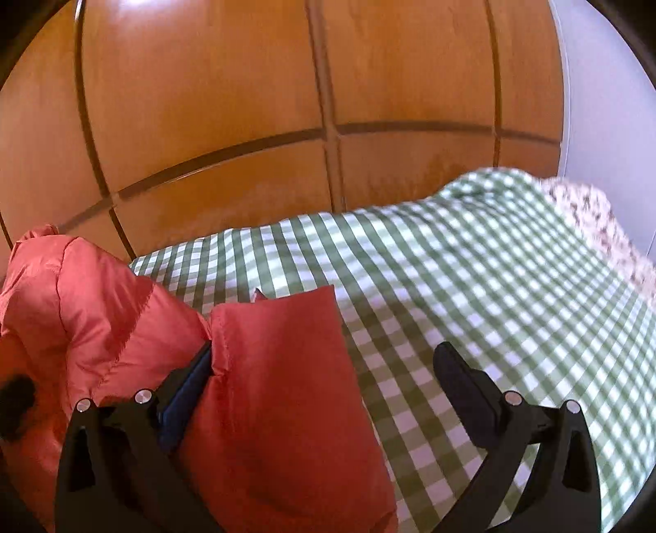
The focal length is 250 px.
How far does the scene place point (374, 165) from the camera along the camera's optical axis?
391 millimetres

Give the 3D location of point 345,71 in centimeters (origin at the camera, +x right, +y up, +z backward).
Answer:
(2.5, 29.3, -27.1)

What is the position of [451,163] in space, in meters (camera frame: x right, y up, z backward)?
(0.243, 0.226, -0.422)

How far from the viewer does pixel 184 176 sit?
313 mm

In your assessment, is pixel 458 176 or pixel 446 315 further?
pixel 458 176

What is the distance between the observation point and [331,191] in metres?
0.401

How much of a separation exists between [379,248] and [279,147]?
0.208 meters

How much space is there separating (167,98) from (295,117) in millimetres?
185

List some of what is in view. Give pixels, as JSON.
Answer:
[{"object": "floral fabric", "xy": [595, 222]}, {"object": "green-checked bedspread", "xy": [472, 279]}, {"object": "pale wall", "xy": [607, 103]}]

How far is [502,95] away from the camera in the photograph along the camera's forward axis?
330 millimetres

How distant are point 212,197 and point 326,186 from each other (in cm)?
18.3

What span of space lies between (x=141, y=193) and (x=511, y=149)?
0.757 m

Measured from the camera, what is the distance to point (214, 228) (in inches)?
15.20

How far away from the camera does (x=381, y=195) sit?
43.3 centimetres

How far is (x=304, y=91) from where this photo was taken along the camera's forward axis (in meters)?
0.279

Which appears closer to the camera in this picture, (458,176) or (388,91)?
(388,91)

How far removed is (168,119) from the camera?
0.787 ft
